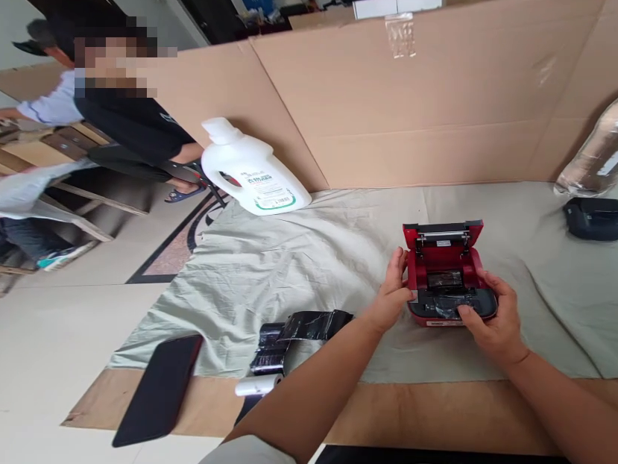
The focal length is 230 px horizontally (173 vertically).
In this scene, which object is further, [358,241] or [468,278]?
[358,241]

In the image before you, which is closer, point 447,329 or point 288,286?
point 447,329

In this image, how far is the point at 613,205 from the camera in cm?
28.9

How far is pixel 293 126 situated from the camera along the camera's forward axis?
0.584 metres

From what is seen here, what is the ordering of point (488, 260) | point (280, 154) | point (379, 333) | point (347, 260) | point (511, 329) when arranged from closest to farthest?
1. point (511, 329)
2. point (379, 333)
3. point (488, 260)
4. point (347, 260)
5. point (280, 154)

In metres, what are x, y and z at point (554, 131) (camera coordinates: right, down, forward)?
(0.504, -0.288, 0.355)

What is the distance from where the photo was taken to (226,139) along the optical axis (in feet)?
1.814

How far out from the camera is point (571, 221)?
13.28 inches

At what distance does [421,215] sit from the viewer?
52.2 centimetres

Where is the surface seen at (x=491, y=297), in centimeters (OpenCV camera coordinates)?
(23.8, 11.9, 25.4)

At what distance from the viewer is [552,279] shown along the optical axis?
29.9cm

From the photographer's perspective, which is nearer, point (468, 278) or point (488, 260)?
point (468, 278)

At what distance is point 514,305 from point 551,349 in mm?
136

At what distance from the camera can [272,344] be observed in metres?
0.431

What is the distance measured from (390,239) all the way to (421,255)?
141 millimetres

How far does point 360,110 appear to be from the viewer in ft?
1.665

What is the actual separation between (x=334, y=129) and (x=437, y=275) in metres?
0.492

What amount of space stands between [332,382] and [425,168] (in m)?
0.614

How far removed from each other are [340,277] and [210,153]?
1.449 ft

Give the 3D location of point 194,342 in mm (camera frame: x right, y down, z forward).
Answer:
(-195, 267, 527)

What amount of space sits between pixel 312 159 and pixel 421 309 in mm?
561

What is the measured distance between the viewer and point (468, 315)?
244mm

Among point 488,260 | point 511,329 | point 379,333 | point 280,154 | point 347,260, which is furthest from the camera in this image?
point 280,154
